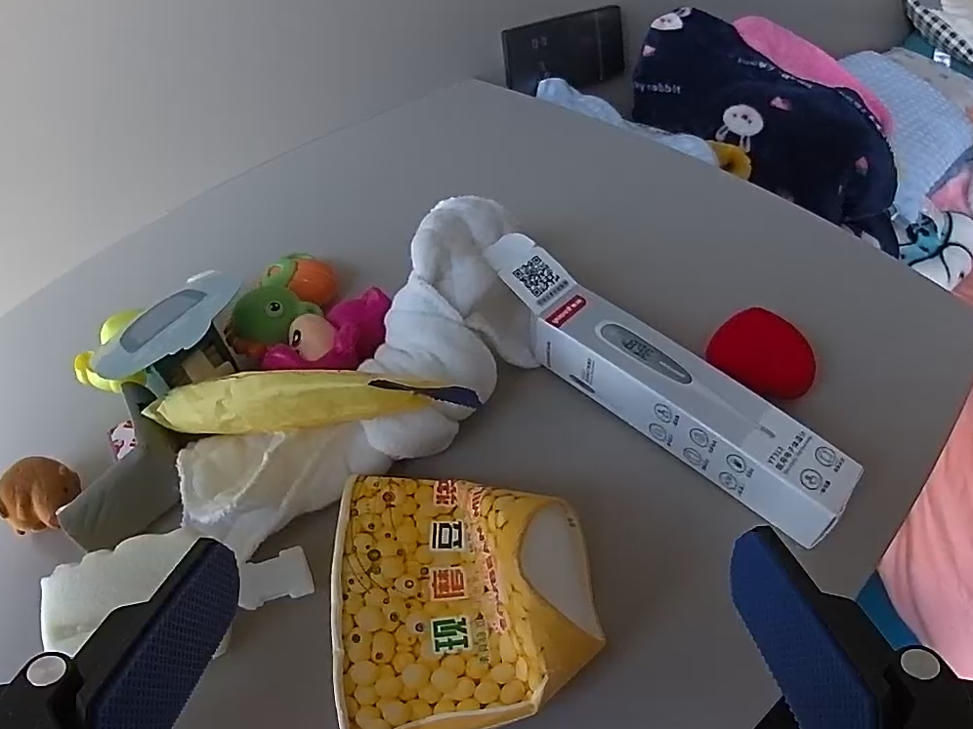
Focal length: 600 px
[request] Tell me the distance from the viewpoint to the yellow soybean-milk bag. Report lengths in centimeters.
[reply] around 17.9cm
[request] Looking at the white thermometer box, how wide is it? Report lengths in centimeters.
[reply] around 3.7cm
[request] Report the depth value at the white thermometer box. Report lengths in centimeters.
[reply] around 21.2cm
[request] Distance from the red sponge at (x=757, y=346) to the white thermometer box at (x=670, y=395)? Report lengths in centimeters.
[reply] around 5.4cm
